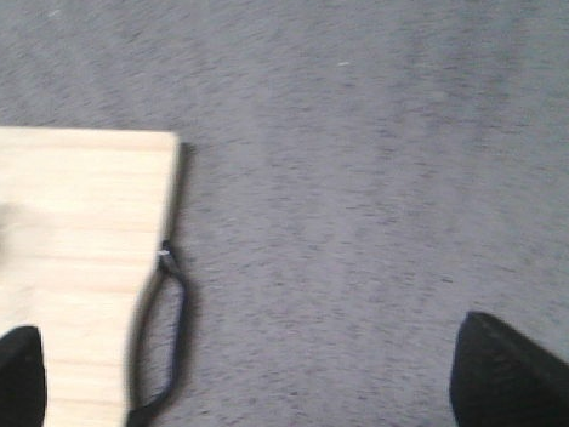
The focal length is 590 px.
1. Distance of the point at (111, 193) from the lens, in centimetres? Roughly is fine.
36 centimetres
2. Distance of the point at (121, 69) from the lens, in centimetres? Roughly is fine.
45 centimetres
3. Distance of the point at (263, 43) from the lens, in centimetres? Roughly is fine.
46 centimetres
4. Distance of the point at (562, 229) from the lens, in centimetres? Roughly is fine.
37 centimetres
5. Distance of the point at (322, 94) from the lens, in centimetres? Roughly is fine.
43 centimetres
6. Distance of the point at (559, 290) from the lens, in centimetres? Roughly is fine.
35 centimetres
